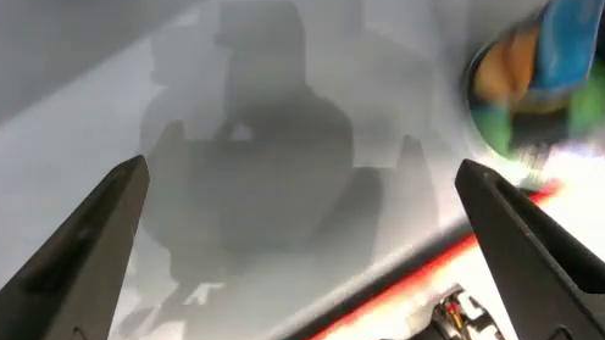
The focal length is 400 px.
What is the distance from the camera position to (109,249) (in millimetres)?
95

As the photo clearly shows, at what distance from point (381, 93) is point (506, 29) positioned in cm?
6.1

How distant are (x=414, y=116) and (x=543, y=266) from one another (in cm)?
9.8

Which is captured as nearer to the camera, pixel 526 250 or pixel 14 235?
pixel 526 250

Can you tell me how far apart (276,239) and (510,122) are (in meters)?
0.10

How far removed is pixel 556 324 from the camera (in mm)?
83

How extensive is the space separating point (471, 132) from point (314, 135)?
0.07m

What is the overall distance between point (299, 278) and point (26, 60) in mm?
151

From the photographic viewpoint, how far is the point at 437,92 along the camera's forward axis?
0.18m

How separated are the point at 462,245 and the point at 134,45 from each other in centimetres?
16.4

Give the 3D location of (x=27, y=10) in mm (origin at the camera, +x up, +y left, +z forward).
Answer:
(71, 121, 171)

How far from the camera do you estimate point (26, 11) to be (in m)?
0.17

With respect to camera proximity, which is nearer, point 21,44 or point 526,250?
point 526,250

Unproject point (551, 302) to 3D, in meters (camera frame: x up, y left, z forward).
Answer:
(-0.027, -0.051, 0.084)

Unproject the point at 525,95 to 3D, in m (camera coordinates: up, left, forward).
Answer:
(0.026, -0.078, 0.147)

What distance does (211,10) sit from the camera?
0.575ft

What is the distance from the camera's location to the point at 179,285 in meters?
0.16

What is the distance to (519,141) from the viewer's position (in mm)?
154

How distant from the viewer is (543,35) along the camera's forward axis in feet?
0.45

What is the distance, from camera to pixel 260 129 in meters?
0.17

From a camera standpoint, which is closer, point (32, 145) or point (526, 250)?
point (526, 250)
